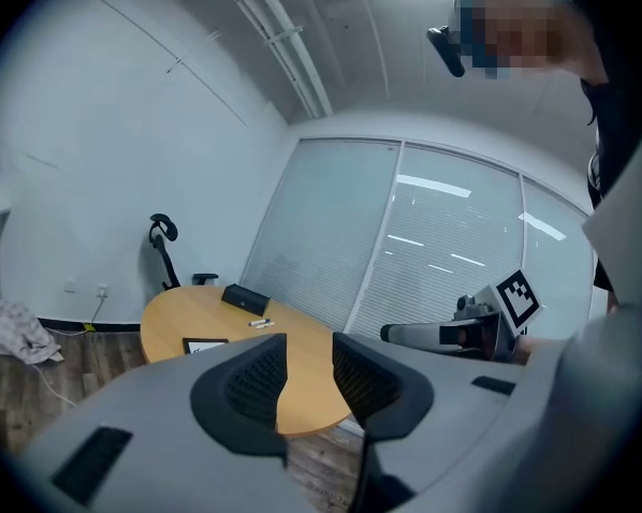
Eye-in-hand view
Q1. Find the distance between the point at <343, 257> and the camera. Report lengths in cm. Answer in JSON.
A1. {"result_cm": 127}

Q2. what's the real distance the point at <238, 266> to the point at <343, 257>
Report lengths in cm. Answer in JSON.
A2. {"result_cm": 111}

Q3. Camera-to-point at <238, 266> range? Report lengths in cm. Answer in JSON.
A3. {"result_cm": 161}

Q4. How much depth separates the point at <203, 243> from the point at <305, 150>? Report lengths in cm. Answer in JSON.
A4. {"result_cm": 27}

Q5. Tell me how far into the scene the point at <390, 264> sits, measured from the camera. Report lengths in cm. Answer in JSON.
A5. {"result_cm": 113}

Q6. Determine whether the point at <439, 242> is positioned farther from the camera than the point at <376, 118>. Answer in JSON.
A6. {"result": false}

